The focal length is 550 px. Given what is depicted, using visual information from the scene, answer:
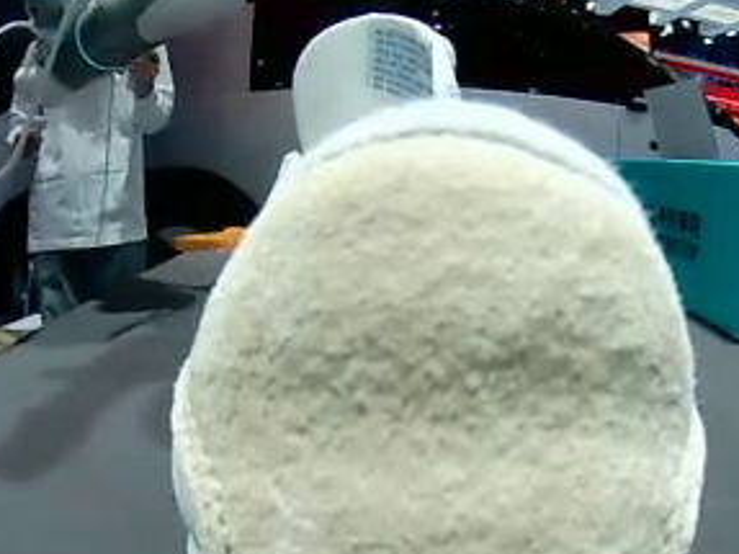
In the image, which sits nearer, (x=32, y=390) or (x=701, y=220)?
(x=32, y=390)

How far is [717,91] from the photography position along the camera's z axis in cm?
539.8

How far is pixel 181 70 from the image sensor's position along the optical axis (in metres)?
2.573

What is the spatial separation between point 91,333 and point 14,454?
224mm

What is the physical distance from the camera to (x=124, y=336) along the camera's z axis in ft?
1.401

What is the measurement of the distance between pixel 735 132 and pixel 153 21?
9.437 feet

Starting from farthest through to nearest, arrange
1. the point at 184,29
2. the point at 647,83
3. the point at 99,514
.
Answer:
the point at 647,83, the point at 184,29, the point at 99,514

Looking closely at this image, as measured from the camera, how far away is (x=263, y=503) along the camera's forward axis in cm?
5.2

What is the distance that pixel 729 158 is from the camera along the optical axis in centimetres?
240.4

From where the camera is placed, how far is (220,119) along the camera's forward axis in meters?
2.592

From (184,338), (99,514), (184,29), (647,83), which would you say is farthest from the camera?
(647,83)

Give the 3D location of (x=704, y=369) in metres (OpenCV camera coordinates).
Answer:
(0.216, 0.052, 0.302)

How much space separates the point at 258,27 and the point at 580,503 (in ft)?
9.412

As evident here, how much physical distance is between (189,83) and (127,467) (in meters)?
2.726

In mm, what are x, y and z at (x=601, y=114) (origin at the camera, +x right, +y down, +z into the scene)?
(1091, -834, 2420)

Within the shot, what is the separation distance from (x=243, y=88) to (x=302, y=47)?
1.140ft

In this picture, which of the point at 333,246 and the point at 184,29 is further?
the point at 184,29

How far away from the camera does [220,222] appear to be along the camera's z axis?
8.809 ft

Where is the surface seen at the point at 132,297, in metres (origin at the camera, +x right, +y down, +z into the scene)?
(-0.262, 0.013, 0.566)

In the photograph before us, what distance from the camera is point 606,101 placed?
242.4 cm

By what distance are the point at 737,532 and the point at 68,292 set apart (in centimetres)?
124.7

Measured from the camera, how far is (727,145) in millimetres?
2389

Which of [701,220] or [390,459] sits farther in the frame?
[701,220]
